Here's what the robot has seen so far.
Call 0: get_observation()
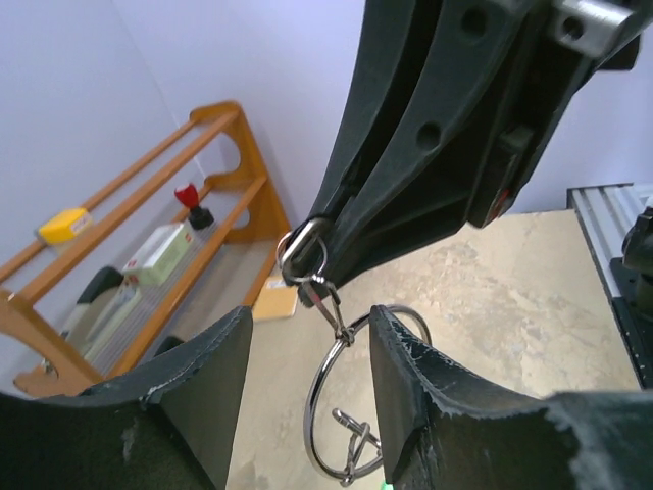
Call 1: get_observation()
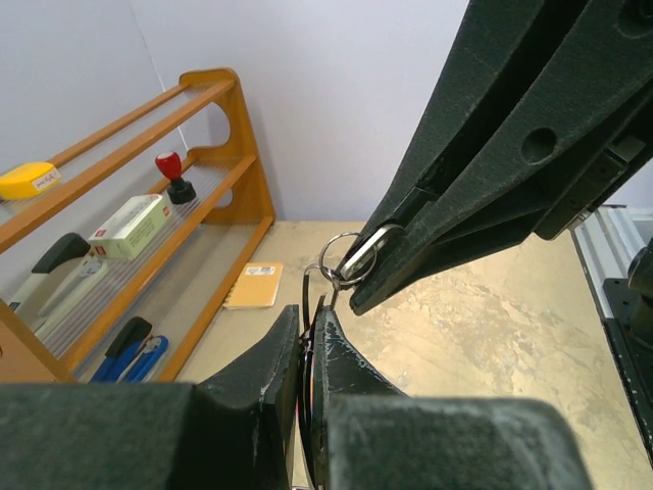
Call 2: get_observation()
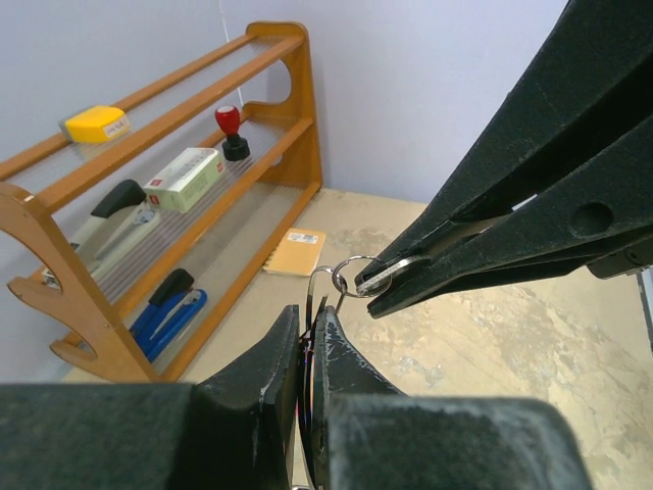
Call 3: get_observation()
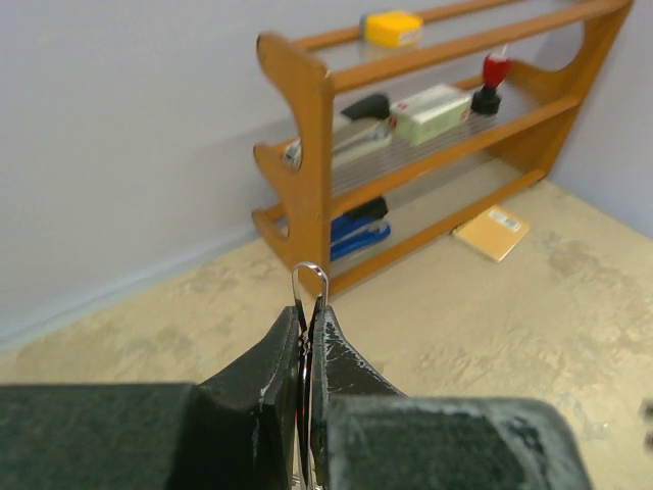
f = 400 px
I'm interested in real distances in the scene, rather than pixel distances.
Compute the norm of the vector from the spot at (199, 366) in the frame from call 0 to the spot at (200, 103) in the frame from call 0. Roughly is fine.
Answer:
81cm
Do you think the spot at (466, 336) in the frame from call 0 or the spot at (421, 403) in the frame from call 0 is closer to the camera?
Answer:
The spot at (421, 403) in the frame from call 0
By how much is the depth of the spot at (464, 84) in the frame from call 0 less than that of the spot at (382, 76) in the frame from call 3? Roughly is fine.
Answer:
23cm
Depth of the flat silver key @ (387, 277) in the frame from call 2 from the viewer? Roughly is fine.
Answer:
13cm
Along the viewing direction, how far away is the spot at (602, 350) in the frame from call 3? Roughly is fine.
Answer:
48cm
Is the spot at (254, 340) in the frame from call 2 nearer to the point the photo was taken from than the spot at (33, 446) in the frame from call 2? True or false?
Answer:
False
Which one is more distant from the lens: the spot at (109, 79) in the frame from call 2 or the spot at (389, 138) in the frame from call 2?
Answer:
The spot at (389, 138) in the frame from call 2
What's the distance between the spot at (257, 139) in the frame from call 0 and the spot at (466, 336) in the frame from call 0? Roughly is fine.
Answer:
56cm
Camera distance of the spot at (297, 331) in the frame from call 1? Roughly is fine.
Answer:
12cm
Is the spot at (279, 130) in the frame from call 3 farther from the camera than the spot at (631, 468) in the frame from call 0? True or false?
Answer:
True
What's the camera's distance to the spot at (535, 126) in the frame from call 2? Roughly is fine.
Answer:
9cm
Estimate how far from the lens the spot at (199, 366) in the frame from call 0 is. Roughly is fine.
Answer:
9cm
